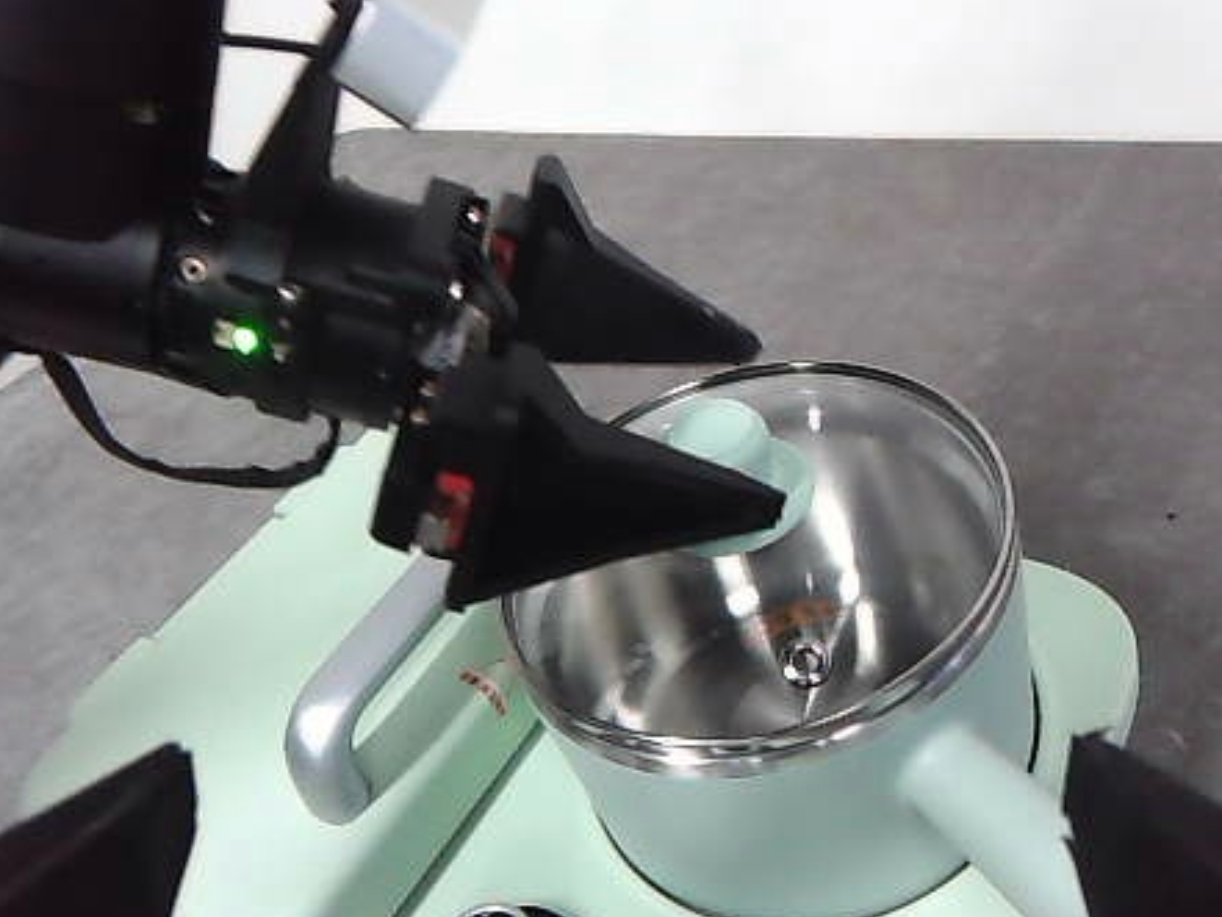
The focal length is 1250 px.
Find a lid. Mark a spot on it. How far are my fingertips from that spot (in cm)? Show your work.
Where the fingertips would meet: pixel (639, 780), depth: about 12.3 cm
Lid: pixel (904, 527), depth: about 38.1 cm
Forward = object depth - fingertip depth = 38.1 - 12.3 = 25.8 cm
Right of the fingertips: about 8.3 cm
Down from the fingertips: about -1.5 cm
Total distance = sqrt(forward^2 + right^2 + down^2) = sqrt(25.8^2 + 8.3^2 + (-1.5)^2) = 27.1 cm
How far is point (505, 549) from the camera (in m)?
0.308
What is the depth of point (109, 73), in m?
0.258
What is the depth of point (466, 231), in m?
0.320
